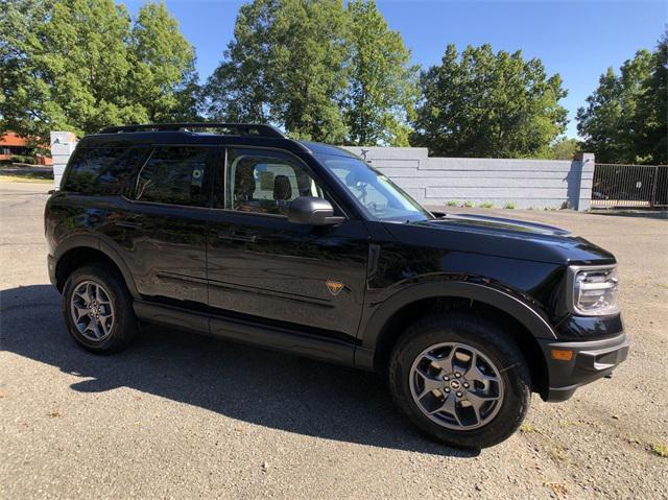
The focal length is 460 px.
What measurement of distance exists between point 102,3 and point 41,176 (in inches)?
608

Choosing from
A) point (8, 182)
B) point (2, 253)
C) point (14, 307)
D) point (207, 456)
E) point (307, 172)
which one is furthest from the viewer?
point (8, 182)

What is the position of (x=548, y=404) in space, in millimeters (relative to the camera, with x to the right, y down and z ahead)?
(1619, 1166, 3439)

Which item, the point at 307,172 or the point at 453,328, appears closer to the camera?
the point at 453,328

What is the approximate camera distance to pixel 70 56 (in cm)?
3594

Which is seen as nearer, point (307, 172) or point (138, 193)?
point (307, 172)

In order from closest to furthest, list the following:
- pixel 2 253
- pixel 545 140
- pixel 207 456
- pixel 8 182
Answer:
pixel 207 456 < pixel 2 253 < pixel 8 182 < pixel 545 140

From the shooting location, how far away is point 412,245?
2881 millimetres

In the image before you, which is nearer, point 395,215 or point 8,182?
point 395,215

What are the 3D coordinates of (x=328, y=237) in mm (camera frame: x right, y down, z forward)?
(-39, -84, 3064)

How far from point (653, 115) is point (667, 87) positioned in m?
2.65

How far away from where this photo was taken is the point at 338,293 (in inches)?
120

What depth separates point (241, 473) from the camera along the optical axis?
2.58 metres

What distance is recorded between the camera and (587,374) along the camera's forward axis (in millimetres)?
2609

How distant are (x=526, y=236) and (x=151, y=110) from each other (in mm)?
41005

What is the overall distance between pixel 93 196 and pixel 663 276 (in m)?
8.65

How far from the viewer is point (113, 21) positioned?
38281 millimetres

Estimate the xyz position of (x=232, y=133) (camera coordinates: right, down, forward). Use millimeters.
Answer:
(-850, -977, 3807)

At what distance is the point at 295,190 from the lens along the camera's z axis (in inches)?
132

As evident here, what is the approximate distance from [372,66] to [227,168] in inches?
1536

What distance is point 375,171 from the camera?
4027mm

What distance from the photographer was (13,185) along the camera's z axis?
2656 centimetres

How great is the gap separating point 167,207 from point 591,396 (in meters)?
3.70
